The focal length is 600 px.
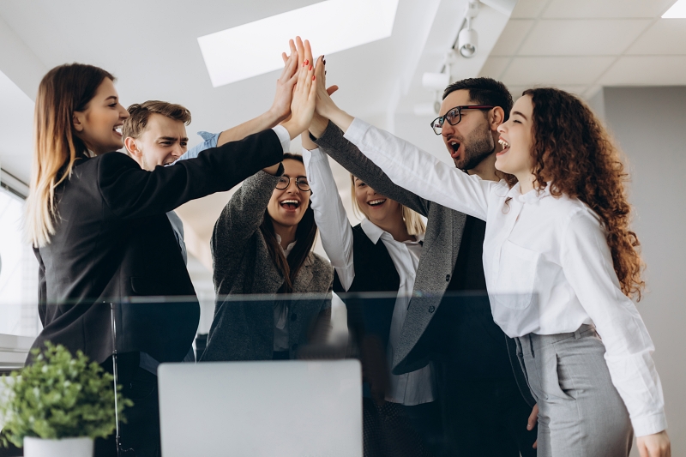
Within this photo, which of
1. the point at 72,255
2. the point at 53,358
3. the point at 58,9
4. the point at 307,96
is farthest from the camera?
the point at 58,9

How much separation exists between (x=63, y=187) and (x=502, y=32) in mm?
2905

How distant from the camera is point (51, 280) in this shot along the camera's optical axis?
114 centimetres

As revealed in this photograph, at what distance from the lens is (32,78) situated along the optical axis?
3205 mm

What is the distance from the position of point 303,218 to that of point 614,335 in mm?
930

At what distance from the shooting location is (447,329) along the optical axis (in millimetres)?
1054

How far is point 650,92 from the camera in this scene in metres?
4.09

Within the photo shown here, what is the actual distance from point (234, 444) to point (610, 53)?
3.62 m

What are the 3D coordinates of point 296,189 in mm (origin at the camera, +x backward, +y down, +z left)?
(-1838, -121, 143)

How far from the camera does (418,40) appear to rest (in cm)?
388

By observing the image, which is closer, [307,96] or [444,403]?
[444,403]

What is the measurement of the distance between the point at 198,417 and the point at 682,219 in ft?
12.8

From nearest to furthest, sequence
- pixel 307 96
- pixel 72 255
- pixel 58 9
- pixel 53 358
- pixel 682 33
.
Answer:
pixel 53 358 < pixel 72 255 < pixel 307 96 < pixel 58 9 < pixel 682 33

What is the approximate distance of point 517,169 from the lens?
4.28 ft

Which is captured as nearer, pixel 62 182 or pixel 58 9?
pixel 62 182

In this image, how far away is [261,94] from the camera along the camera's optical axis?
415cm

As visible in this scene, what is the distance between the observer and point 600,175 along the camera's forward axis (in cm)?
125

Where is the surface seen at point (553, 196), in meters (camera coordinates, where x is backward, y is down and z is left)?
(-1.19, -0.06, -0.42)

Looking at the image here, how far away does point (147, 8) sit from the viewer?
301 centimetres

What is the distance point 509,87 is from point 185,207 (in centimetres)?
289

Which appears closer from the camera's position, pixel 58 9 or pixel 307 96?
pixel 307 96

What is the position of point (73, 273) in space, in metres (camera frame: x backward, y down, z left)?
(-1.10, 0.08, 0.49)

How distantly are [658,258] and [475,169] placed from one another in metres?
2.66
